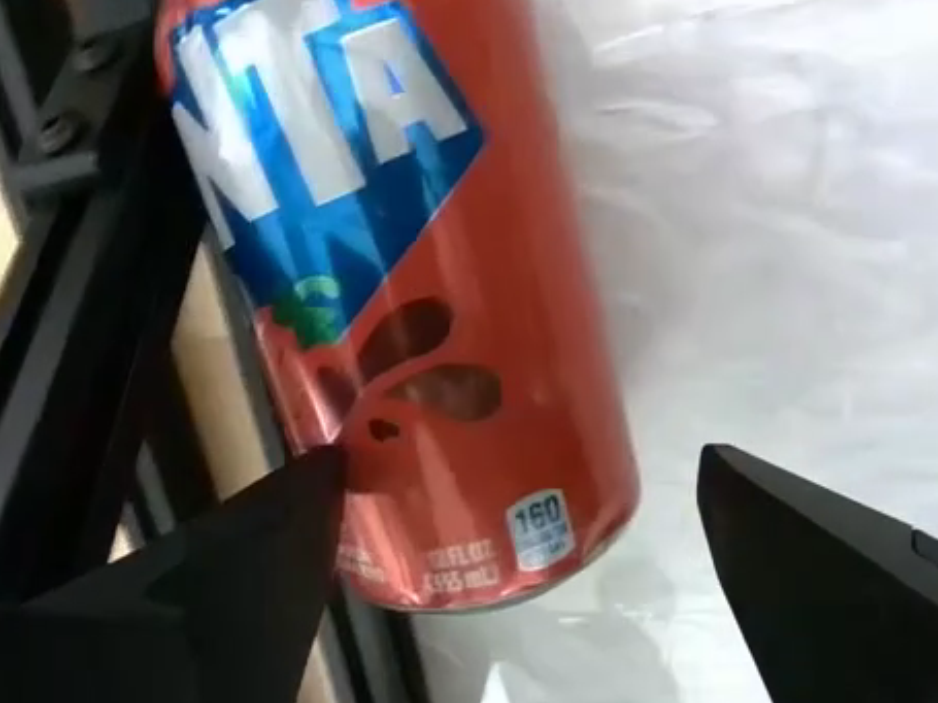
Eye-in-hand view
need to line up on the red can at pixel (407, 287), how much each way
A) left by 1.7 centimeters, up by 3.2 centimeters B) left by 1.7 centimeters, down by 3.2 centimeters
A
